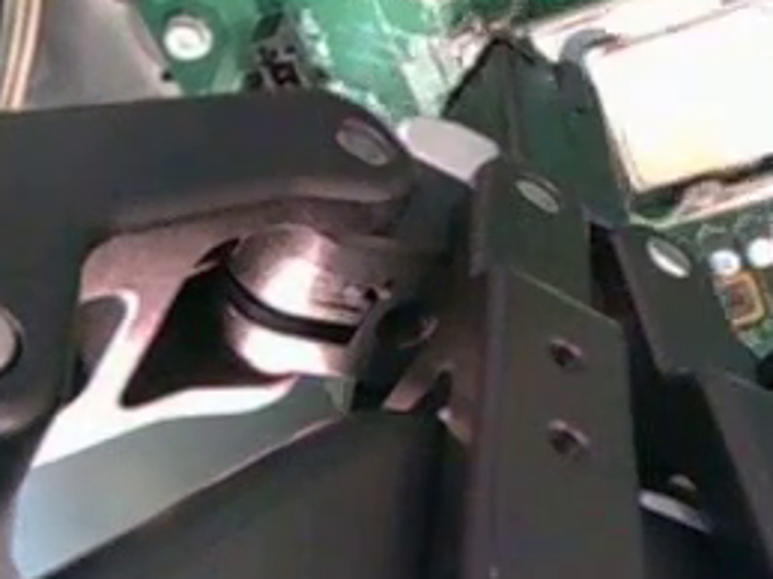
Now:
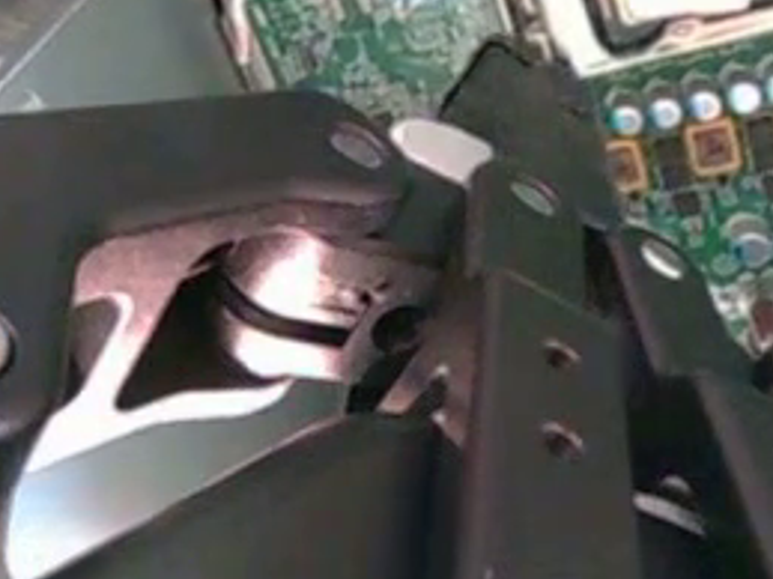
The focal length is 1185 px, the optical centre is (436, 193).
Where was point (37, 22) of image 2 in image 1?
hidden
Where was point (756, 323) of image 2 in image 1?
out of view
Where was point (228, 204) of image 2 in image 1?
on the gripper
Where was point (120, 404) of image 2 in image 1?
on the gripper
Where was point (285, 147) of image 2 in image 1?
on the gripper
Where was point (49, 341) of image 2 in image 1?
on the gripper
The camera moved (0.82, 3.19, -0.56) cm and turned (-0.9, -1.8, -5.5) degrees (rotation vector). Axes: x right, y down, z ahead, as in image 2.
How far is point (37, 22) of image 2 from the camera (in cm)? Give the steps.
Match in image 1: hidden, so can't triangulate
Estimated depth ≈ 19.5 cm
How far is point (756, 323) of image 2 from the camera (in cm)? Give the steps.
Match in image 1: out of view, so can't triangulate
Estimated depth ≈ 25.4 cm
